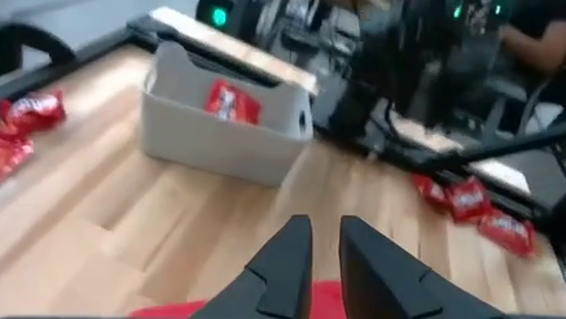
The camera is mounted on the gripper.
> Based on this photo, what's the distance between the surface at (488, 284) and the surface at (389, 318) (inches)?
Around 20.3in, point to point.
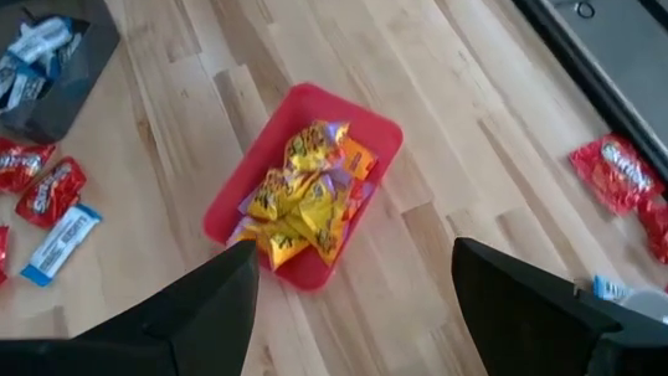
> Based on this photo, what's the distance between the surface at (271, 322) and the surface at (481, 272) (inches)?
Around 13.2in, point to point.
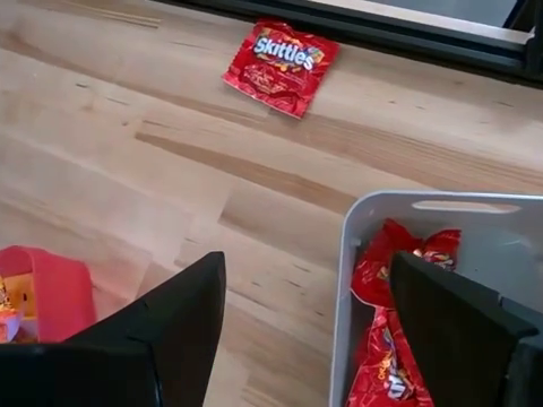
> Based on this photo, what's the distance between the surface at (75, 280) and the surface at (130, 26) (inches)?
Around 10.1in, point to point.
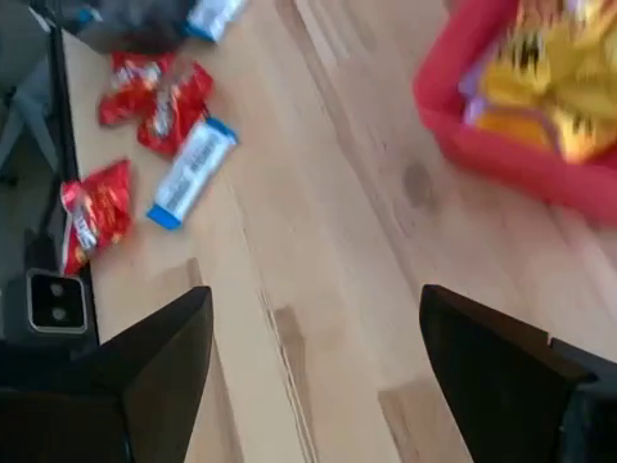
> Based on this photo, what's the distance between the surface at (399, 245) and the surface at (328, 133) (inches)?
Around 3.6in, point to point.
